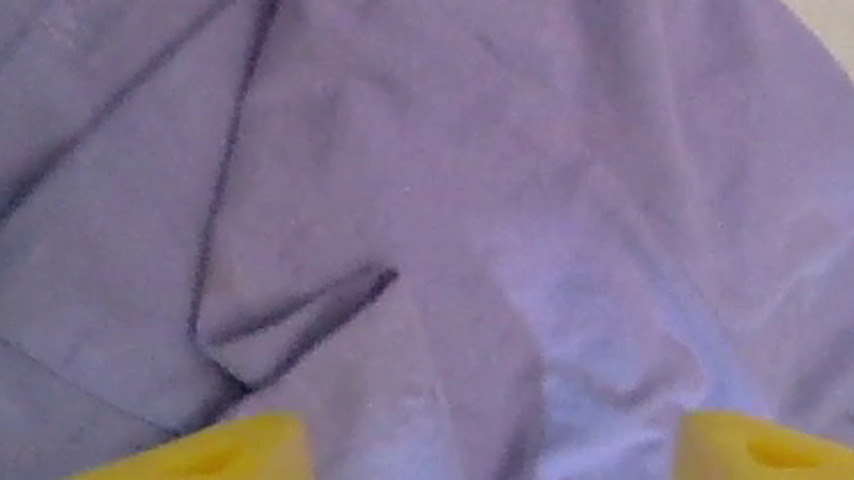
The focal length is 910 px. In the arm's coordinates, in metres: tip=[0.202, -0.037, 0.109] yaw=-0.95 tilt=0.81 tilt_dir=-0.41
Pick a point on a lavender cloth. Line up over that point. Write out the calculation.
Lavender cloth: pixel (345, 93)
Going straight down, the gripper lands at: (139, 287)
Offset right in the image: about 0.045 m
Offset up in the image: about 0.035 m
Image right, in the arm's axes = (cos(yaw), sin(yaw)) = (cos(-0.95), sin(-0.95)) = (0.582, -0.813)
Image up, in the arm's axes = (-sin(yaw), cos(yaw)) = (0.813, 0.582)
Move = offset right * image right + offset up * image up = 0.045 * (0.582, -0.813) + 0.035 * (0.813, 0.582) = (0.055, -0.016) m
New position = tip + move = (0.202, -0.037) + (0.055, -0.016) = (0.257, -0.053) m
Length of the move = sqrt(0.055^2 + (-0.016)^2) = 0.057 m
Already lined up (within 0.02 m)? 0.057 >= 0.02, so no
